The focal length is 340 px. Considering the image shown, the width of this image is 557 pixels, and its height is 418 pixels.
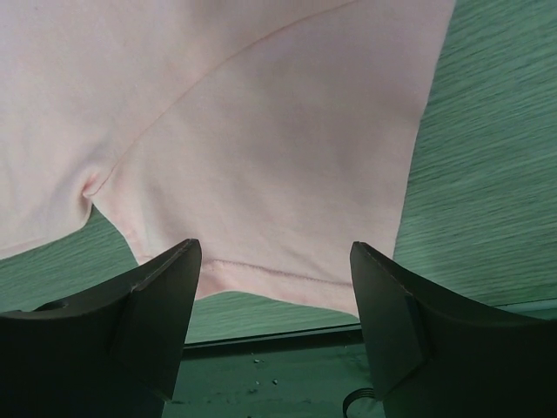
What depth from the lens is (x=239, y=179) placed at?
182 mm

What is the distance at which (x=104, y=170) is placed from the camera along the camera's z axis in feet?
0.66

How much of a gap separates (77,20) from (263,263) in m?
0.16

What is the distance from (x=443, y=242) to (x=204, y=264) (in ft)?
0.47

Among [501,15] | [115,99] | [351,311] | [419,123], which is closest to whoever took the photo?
[501,15]

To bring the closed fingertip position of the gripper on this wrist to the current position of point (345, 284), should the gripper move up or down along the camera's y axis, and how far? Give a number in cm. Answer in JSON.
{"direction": "down", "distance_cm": 2.8}

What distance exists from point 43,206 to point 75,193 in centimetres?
3.7

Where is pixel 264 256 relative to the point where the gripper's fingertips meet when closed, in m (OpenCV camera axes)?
(-0.007, 0.011, 0.059)

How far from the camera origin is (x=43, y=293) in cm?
30.1

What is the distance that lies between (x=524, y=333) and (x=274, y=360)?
245 millimetres

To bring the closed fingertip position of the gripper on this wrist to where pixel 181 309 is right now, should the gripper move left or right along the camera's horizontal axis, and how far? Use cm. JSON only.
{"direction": "left", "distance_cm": 3.3}

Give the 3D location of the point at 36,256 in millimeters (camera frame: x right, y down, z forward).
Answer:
(-196, 39, 272)

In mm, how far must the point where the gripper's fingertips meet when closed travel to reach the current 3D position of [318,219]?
44

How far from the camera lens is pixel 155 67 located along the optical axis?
160 millimetres

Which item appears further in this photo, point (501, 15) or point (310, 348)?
point (310, 348)

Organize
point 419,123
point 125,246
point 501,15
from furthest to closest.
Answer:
point 125,246 > point 419,123 > point 501,15

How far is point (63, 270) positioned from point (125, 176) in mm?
130

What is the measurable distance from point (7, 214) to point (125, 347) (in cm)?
24.1

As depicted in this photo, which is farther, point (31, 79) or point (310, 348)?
point (310, 348)

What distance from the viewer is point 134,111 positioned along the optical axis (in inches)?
6.90

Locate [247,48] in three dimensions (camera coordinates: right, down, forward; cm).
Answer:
(-1.4, -6.8, 14.5)

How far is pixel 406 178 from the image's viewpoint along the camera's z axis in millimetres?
159

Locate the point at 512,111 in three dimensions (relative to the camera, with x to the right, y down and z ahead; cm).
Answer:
(9.2, -3.8, 13.3)

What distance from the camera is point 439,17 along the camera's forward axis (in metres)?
0.12

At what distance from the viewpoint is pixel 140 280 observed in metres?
0.10

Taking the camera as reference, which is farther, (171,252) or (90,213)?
(90,213)

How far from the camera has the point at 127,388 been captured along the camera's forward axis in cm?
8.1
